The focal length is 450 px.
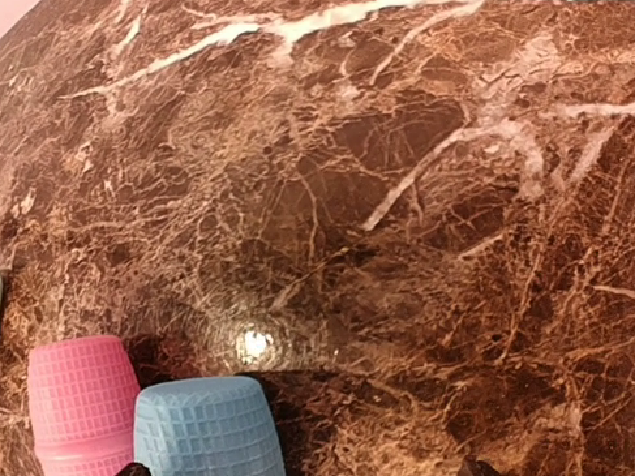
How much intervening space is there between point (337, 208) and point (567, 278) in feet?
0.231

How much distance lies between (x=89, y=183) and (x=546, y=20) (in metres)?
0.197

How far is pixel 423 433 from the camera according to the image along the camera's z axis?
11.5 cm

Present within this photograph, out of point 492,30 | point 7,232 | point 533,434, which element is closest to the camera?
point 533,434

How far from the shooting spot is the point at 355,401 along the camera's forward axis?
0.125 m

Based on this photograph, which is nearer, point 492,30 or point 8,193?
point 492,30

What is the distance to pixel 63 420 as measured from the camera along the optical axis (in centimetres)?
11.8

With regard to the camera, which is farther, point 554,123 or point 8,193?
point 8,193

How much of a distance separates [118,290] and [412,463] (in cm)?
13.0

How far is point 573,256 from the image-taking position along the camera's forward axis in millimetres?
107

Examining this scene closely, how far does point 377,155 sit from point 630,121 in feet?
0.255

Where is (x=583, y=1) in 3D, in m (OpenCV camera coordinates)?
(0.085, -0.076, 0.113)

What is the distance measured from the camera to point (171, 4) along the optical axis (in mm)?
186

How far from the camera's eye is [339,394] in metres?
0.127

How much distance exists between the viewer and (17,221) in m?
0.214

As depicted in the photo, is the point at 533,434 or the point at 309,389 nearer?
the point at 533,434

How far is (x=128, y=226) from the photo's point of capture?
173 mm

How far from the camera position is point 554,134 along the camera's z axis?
113mm

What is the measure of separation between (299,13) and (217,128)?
2.11 inches

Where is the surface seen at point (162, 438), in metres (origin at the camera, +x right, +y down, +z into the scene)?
(-0.038, 0.049, 0.098)

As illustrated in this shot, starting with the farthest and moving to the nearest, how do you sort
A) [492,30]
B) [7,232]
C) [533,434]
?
[7,232] > [492,30] > [533,434]

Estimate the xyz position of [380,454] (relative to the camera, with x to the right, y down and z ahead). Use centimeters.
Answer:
(1.9, 6.3, 11.9)

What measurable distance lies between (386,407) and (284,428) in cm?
3.4
